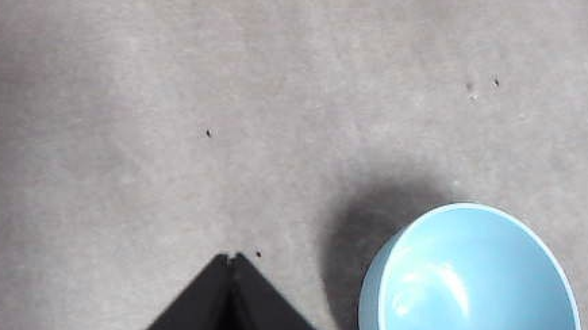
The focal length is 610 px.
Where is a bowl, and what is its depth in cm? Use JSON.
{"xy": [469, 300], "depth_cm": 36.7}
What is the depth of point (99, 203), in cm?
31.6
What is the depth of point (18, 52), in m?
0.324
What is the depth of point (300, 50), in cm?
38.1
